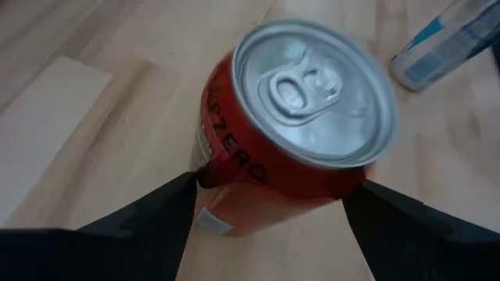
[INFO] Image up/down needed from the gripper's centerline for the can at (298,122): up
